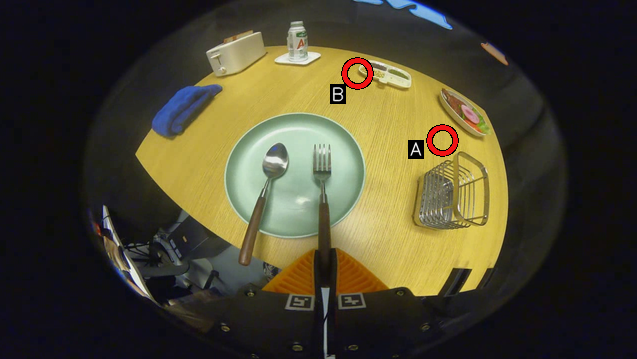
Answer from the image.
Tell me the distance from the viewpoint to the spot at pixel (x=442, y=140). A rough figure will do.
About 28 cm.
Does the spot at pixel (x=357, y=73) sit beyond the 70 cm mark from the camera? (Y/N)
N.
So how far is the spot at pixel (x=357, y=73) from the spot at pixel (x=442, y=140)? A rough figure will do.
About 31 cm.
